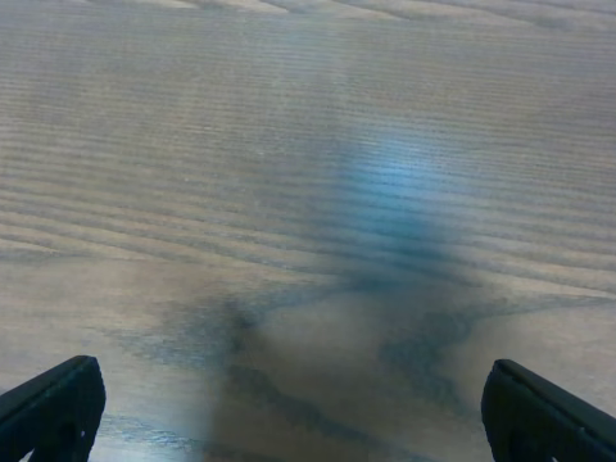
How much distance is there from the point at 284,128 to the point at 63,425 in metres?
0.18

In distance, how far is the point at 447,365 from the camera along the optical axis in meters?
0.18

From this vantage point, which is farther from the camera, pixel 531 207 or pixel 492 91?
pixel 492 91

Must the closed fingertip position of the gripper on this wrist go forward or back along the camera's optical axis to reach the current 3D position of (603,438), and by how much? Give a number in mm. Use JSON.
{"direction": "back", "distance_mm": 32}

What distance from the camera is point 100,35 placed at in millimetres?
256

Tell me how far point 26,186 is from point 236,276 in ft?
0.40

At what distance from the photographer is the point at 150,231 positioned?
19.9 centimetres

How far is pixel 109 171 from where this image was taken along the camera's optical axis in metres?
0.21

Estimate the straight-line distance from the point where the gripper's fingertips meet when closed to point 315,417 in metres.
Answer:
0.08

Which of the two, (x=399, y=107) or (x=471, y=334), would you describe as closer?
(x=471, y=334)

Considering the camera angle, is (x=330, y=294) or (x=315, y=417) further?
(x=330, y=294)

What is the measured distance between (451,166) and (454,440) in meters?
0.13

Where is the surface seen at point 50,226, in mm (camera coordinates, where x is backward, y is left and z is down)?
(-198, 127, -2)

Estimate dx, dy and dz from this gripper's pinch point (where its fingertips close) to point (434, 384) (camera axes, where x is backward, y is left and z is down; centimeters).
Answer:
(-7.8, -5.7, 2.9)

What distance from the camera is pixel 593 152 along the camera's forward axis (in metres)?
0.23

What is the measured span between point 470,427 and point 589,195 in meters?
0.13

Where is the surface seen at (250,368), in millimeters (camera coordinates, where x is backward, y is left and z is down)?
(-173, 24, 58)

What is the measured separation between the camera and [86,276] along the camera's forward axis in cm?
18.8

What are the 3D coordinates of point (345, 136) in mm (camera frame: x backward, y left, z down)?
(-227, -20, -51)

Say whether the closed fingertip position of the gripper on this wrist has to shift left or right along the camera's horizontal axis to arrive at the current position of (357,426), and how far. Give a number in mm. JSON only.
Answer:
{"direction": "right", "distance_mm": 25}

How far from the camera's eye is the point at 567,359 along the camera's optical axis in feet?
0.59

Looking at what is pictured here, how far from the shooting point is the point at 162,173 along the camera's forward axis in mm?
213

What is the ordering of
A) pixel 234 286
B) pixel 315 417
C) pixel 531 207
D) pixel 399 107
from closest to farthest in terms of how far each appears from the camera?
pixel 315 417
pixel 234 286
pixel 531 207
pixel 399 107

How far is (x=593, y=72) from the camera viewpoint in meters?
0.25

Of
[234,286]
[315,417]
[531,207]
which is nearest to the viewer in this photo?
[315,417]

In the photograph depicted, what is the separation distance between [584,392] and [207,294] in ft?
0.54

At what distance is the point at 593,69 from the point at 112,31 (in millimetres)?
296
